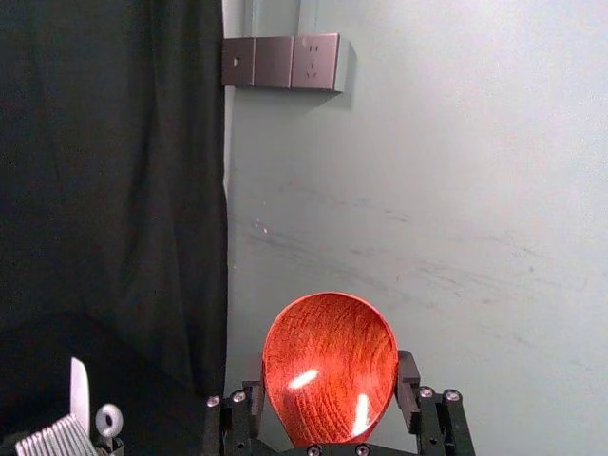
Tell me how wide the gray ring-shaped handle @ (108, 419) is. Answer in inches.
0.7
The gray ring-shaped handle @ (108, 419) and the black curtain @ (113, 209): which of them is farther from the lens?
black curtain
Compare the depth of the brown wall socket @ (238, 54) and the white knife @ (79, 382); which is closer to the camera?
white knife
